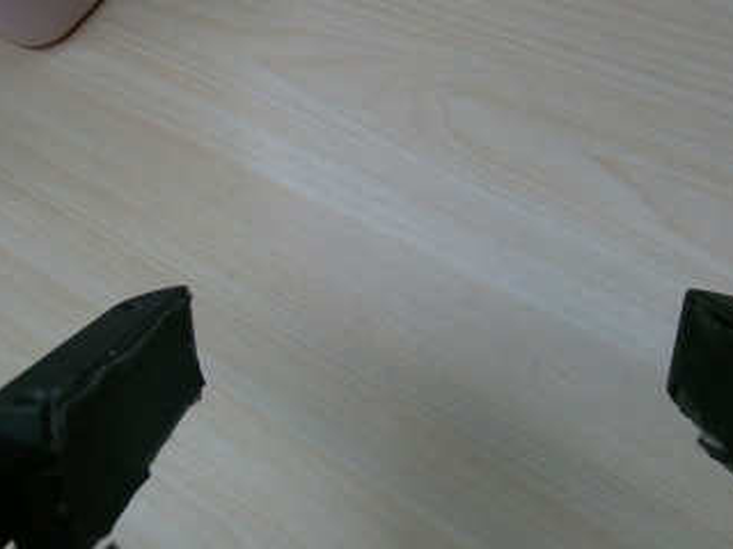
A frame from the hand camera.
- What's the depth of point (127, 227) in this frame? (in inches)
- 8 in, roughly.
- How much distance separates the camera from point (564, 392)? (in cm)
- Depth: 16 cm.
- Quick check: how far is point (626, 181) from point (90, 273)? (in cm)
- About 22 cm apart.
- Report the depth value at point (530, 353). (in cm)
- Estimated at 17 cm.
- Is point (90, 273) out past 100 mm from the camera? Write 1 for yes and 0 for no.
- 1
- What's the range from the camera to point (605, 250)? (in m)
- Around 0.18 m.
